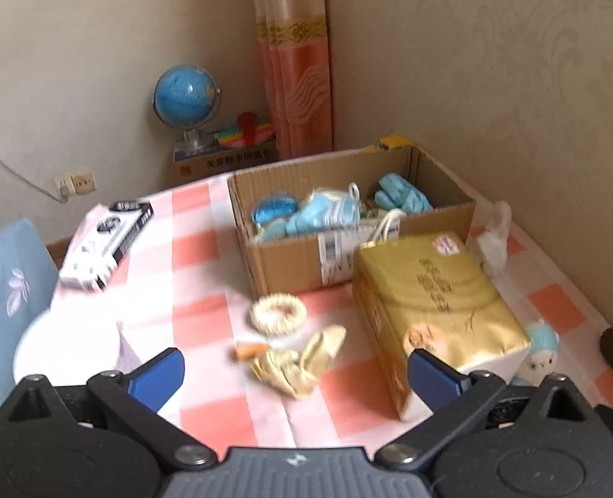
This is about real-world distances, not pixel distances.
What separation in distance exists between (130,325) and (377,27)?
663 mm

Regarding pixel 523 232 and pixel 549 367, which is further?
pixel 523 232

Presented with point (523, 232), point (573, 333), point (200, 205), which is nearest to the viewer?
point (573, 333)

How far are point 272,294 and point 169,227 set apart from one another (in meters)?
0.202

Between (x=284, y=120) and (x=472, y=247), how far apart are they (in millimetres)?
687

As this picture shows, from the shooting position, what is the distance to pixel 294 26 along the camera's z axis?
0.733 metres

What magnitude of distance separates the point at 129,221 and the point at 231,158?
702 millimetres

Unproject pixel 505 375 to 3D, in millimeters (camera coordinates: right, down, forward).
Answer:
(146, 90, 214)

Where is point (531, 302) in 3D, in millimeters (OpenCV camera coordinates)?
(226, 50, 296)

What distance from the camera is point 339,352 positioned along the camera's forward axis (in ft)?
0.912

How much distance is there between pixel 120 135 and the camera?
1.120m

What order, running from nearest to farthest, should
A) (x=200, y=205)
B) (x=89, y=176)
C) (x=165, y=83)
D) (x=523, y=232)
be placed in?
1. (x=523, y=232)
2. (x=200, y=205)
3. (x=165, y=83)
4. (x=89, y=176)

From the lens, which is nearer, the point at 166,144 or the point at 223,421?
the point at 223,421

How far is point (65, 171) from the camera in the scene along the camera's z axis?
3.637ft

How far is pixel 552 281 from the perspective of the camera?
0.316 m

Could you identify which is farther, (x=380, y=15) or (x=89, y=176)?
(x=89, y=176)

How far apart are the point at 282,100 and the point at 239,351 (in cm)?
76.2

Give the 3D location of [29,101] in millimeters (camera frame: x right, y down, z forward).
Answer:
(-994, -560, 890)

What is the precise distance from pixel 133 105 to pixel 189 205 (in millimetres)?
888

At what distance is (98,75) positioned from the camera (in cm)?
95.8

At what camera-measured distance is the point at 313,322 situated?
0.302 m

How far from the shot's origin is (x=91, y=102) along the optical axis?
1.005 m

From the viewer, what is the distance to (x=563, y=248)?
0.327 m
